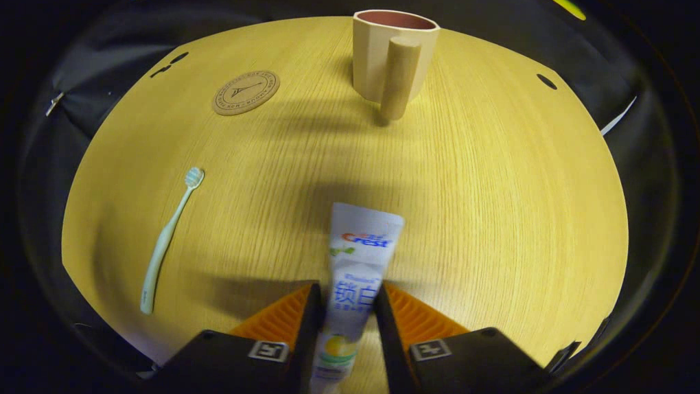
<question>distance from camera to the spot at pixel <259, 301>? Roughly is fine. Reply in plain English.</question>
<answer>Looking through the camera, the spot at pixel <259, 301> is about 0.14 metres away.</answer>
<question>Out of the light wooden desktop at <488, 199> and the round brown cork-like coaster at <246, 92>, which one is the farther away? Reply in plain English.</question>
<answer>Looking at the light wooden desktop at <488, 199> and the round brown cork-like coaster at <246, 92>, the one further back is the round brown cork-like coaster.</answer>
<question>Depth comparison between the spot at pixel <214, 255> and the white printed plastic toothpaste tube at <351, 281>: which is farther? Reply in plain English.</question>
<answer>When the spot at pixel <214, 255> and the white printed plastic toothpaste tube at <351, 281> are compared by camera distance, the farther is the spot at pixel <214, 255>.</answer>
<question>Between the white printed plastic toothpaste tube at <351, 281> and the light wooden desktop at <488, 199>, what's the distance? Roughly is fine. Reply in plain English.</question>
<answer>The distance from the white printed plastic toothpaste tube at <351, 281> to the light wooden desktop at <488, 199> is 0.14 metres.</answer>
